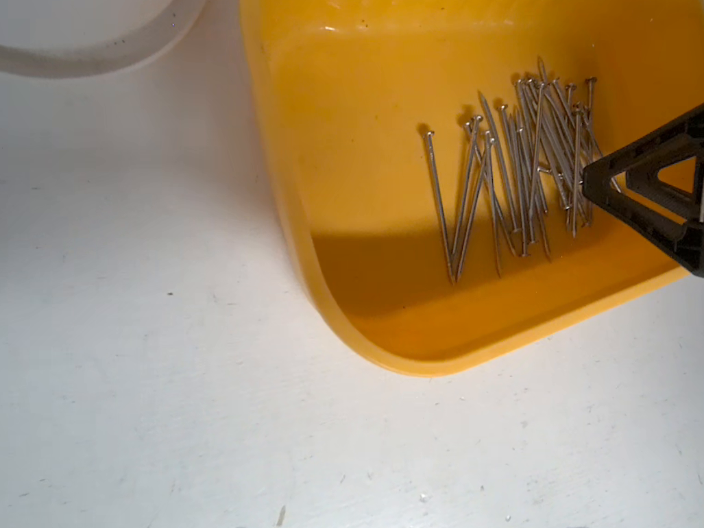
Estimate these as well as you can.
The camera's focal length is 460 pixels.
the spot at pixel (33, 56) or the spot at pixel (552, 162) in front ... The spot at pixel (33, 56).
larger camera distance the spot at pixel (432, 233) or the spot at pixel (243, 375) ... The spot at pixel (432, 233).
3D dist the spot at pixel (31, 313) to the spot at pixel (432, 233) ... 169 millimeters.
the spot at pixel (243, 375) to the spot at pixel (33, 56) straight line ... 132 millimeters.
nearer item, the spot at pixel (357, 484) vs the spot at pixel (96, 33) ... The spot at pixel (96, 33).
